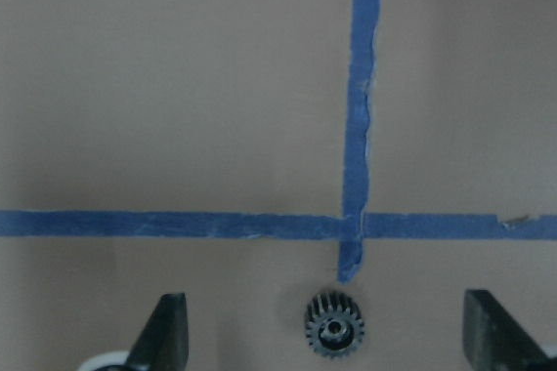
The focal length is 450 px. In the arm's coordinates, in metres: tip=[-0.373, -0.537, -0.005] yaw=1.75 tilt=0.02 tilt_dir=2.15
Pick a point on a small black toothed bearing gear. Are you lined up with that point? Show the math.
Small black toothed bearing gear: at (335, 326)
Spot straight below the gripper: (319, 284)
Offset right in the image ≈ 0.006 m
Offset up in the image ≈ -0.016 m
Image right, in the arm's axes = (cos(yaw), sin(yaw)) = (cos(1.75), sin(1.75)) = (-0.178, 0.984)
Image up, in the arm's axes = (-sin(yaw), cos(yaw)) = (-0.984, -0.178)
Move = offset right * image right + offset up * image up = 0.006 * (-0.178, 0.984) + (-0.016) * (-0.984, -0.178) = (0.015, 0.009) m
Goal = tip + move = (-0.373, -0.537) + (0.015, 0.009) = (-0.358, -0.528) m
Length of the move = sqrt(0.015^2 + 0.009^2) = 0.017 m
Lined up (within 0.02 m)? 0.017 < 0.02, so yes
